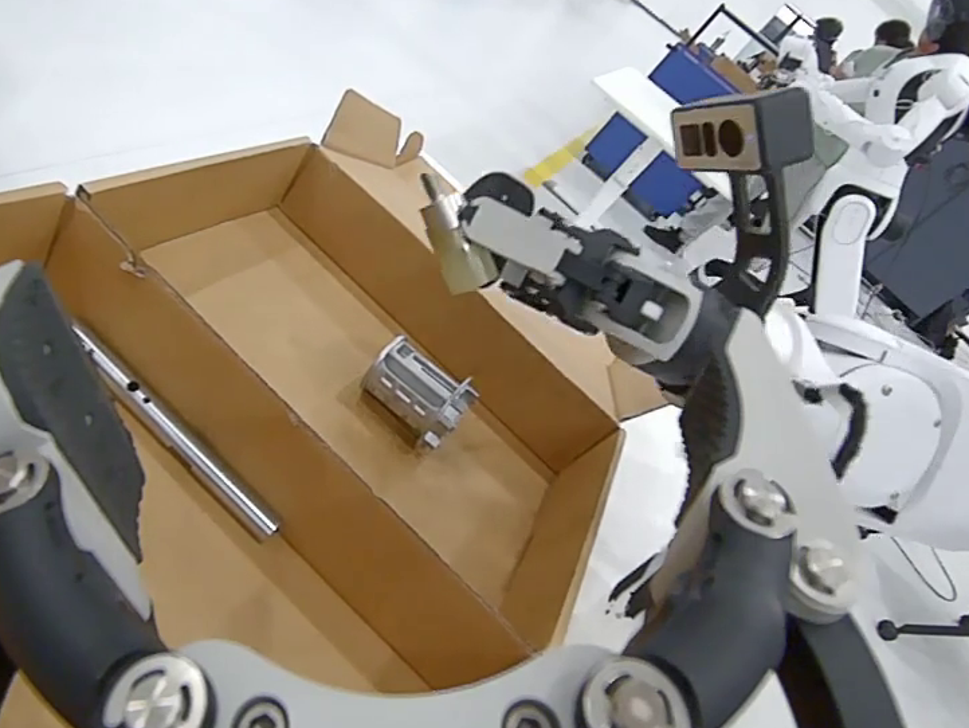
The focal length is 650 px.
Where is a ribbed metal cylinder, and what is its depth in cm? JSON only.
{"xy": [418, 395], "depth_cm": 39.6}
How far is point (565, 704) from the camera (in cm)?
6.0
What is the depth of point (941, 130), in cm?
188.8
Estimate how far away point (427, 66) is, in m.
3.240
